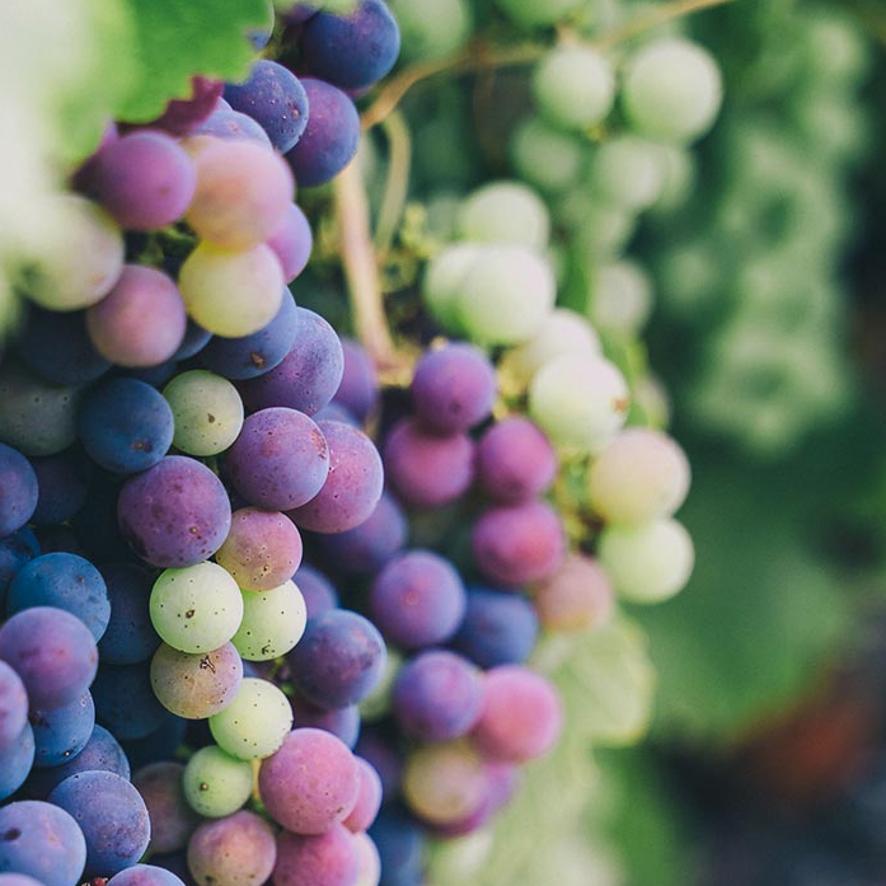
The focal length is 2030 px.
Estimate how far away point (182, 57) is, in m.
0.234
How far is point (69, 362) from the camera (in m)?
0.243
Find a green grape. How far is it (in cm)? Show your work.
Pixel: (71, 254)
Opposite edges: (54, 309), (89, 201)
Size in pixels = √((89 - 54)² + (309 - 201)²) = 114 px
Actual size ≈ 1.3 cm
Depth = focal length × actual size / size in pixels = 2030 × 1.3 / 114 = 23.1 cm
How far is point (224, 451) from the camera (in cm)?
25.7
